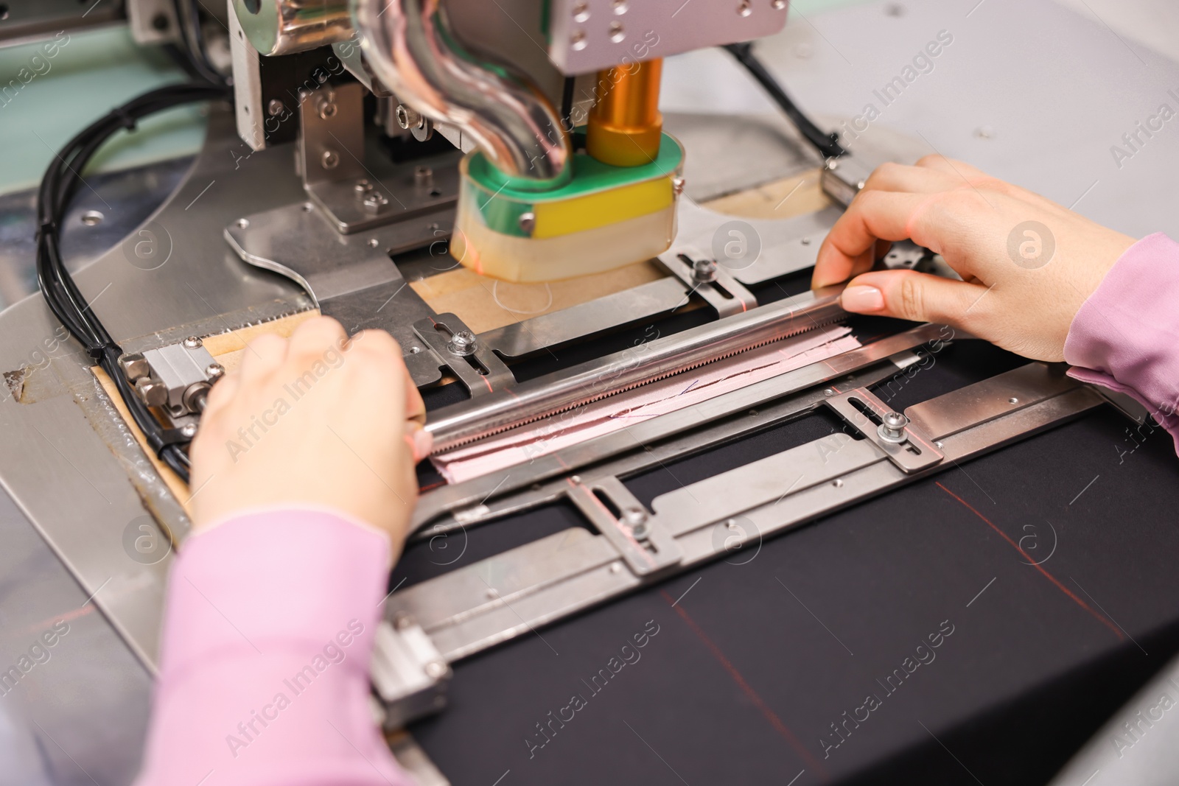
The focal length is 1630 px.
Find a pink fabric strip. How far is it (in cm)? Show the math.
Position in the image: (640, 403)
Edge pixels: (439, 471), (852, 336)
Size in the image = √((852 − 439)² + (471 − 336)²) = 435 px
Actual size ≈ 20.4 cm
Distance from the camera = focal length × actual size / size in the image = 1630 × 20.4 / 435 = 76.4 cm
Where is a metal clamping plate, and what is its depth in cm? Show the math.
Position in the image: (869, 426)
Edge pixels: (836, 395), (933, 465)
Size in the image = √((933 − 836)² + (465 − 395)²) = 120 px
Actual size ≈ 5.5 cm
Distance from the camera = focal length × actual size / size in the image = 1630 × 5.5 / 120 = 74.7 cm
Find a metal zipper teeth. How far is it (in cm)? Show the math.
Position in the image: (639, 383)
Edge pixels: (430, 454), (841, 312)
Size in the image = √((841 − 430)² + (454 − 312)²) = 435 px
Actual size ≈ 19.7 cm
Distance from the camera = focal length × actual size / size in the image = 1630 × 19.7 / 435 = 73.8 cm
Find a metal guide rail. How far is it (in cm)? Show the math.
Position in the image: (691, 508)
Edge pixels: (379, 638), (1051, 367)
Size in the image = √((1051 − 379)² + (638 − 367)²) = 725 px
Actual size ≈ 32.0 cm
Distance from the camera = focal length × actual size / size in the image = 1630 × 32.0 / 725 = 71.9 cm
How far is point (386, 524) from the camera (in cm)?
65.4
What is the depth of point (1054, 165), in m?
1.040
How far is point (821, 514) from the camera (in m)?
0.719
